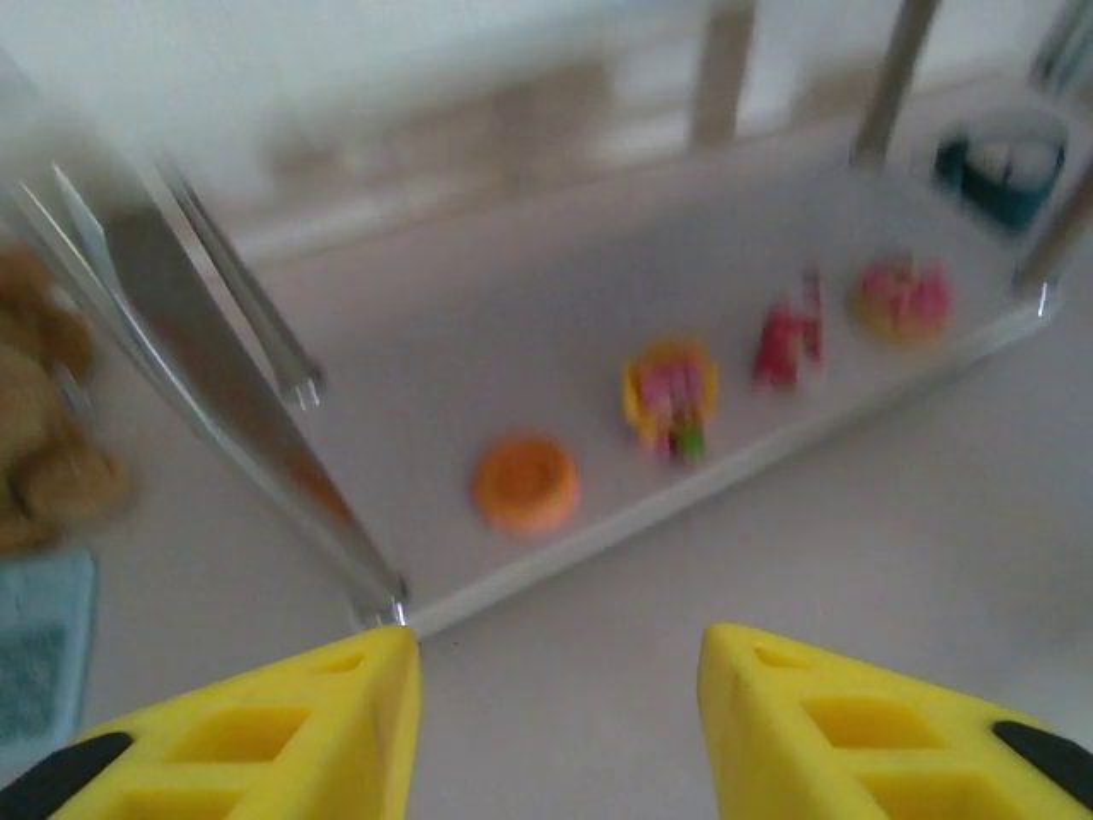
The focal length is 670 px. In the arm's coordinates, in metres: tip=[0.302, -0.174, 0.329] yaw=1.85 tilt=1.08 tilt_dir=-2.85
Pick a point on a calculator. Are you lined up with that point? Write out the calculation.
Calculator: at (46, 590)
Going straight down, the gripper lands: below the picture
Offset right in the picture: about -0.320 m
Offset up in the picture: about 0.126 m
Picture right, in the arm's axes = (cos(yaw), sin(yaw)) = (cos(1.85), sin(1.85)) = (-0.276, 0.961)
Picture up, in the arm's axes = (-sin(yaw), cos(yaw)) = (-0.961, -0.276)
Move = offset right * picture right + offset up * picture up = -0.320 * (-0.276, 0.961) + 0.126 * (-0.961, -0.276) = (-0.033, -0.342) m
Goal = tip + move = (0.302, -0.174) + (-0.033, -0.342) = (0.269, -0.516) m
Distance to move = sqrt((-0.033)^2 + (-0.342)^2) = 0.344 m
Lined up (within 0.02 m)? 0.344 >= 0.02, so no
